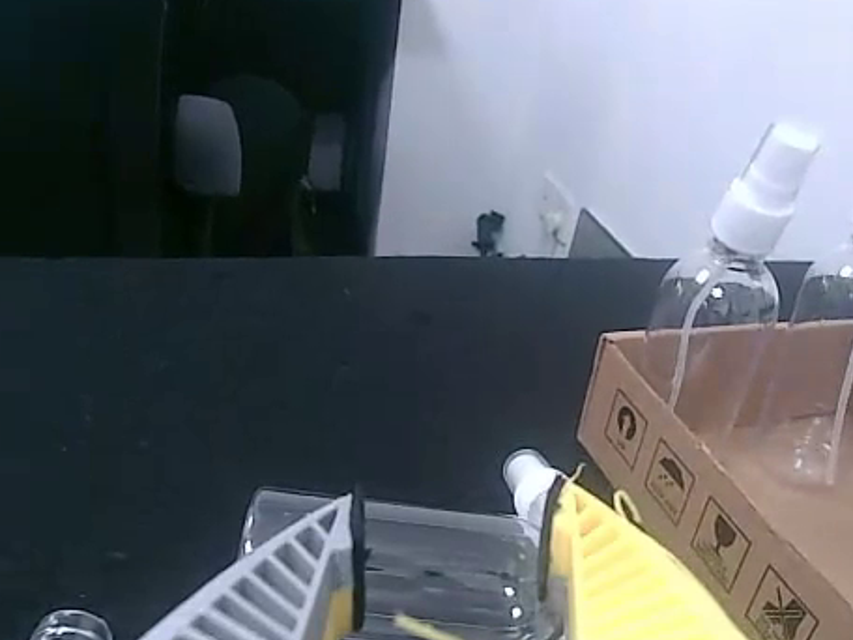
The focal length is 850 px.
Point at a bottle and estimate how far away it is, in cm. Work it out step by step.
Pixel: (722, 287)
Edge pixels: (688, 256), (776, 292)
Size in the image = sqrt((776 - 688)^2 + (292 - 256)^2) = 95 px
Physical size ≈ 3.3 cm
Depth = focal length * physical size / size in the image = 850 * 3.3 / 95 = 29.5 cm
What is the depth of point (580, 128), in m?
1.41
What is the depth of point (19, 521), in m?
0.28
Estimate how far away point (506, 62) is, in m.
1.57
